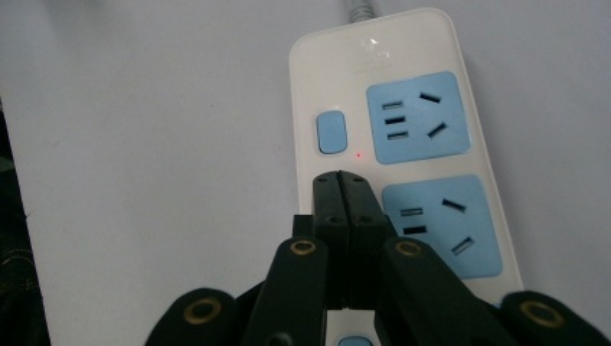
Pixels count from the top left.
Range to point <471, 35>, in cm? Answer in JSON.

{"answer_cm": 15.0}

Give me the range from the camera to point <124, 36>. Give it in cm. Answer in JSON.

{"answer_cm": 20.9}

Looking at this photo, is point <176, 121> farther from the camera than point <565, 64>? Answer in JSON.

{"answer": true}

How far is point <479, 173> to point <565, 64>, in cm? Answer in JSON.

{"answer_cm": 7.9}

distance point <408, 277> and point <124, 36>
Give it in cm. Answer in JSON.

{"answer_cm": 23.3}

